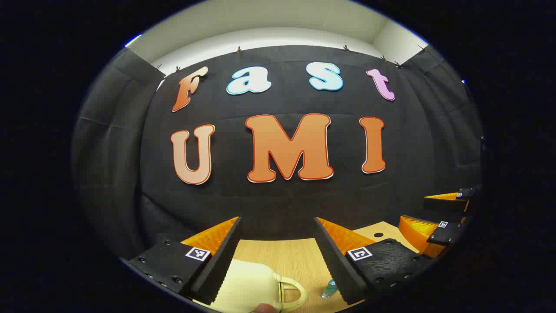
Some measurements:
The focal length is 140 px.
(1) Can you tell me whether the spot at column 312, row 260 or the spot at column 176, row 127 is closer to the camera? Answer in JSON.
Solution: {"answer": "spot at column 312, row 260"}
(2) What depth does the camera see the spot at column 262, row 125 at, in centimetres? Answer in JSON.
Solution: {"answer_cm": 61.4}
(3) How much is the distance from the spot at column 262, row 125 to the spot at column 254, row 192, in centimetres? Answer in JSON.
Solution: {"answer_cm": 35.6}
